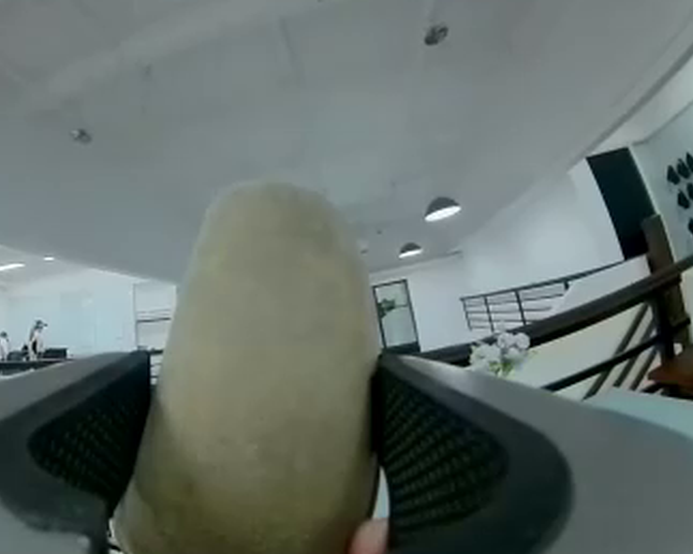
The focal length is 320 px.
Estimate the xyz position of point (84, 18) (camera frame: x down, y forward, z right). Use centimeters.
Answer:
(-187.9, 138.6, -189.1)

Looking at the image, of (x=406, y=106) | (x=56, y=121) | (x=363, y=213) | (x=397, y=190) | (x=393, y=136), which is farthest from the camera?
(x=363, y=213)

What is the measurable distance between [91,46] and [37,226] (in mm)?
1938

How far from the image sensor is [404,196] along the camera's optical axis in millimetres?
5797

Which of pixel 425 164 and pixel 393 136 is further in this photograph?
pixel 425 164

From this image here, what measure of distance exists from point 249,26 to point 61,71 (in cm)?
176.8

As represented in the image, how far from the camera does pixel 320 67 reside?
8.885ft

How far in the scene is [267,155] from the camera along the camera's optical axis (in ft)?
12.692

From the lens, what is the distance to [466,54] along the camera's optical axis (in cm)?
290.3

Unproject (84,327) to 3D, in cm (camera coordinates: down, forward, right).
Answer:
(131.5, 537.3, -521.6)

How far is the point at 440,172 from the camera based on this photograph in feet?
17.385

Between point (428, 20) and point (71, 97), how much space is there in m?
3.491

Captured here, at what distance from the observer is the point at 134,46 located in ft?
5.975

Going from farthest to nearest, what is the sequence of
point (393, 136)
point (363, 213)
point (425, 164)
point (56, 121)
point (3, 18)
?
point (363, 213) → point (425, 164) → point (393, 136) → point (56, 121) → point (3, 18)

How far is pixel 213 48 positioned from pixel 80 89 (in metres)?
1.362

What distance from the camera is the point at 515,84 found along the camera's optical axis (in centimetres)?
328.3

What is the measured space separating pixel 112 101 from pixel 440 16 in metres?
3.293

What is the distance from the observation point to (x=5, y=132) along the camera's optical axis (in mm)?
1716

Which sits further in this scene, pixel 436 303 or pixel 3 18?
pixel 436 303

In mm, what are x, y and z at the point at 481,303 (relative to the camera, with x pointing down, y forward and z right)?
(634, 7177, 2923)

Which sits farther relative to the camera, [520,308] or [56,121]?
[520,308]

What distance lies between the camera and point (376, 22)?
233.1 cm

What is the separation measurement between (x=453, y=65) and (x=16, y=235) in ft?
16.026
